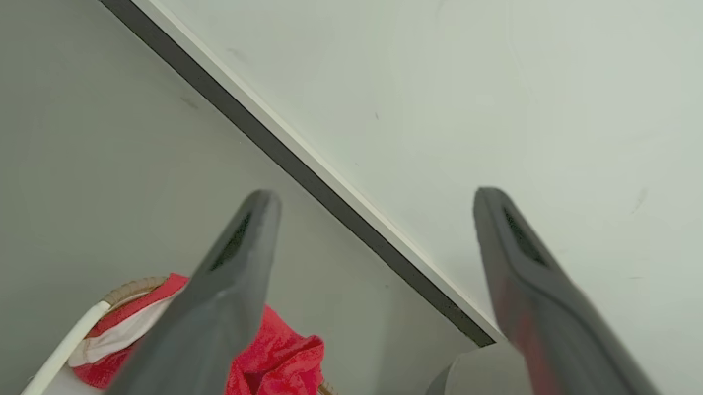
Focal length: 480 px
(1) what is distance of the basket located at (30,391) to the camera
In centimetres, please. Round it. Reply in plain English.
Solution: The depth is 30 cm.
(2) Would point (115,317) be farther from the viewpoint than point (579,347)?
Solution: yes
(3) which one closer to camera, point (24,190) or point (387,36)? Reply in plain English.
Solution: It's point (24,190).
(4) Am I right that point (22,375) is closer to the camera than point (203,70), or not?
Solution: yes
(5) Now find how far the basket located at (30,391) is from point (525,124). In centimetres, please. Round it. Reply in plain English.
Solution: 63 cm or so.
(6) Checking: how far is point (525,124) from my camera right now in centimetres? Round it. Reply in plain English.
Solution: It's 68 cm away.
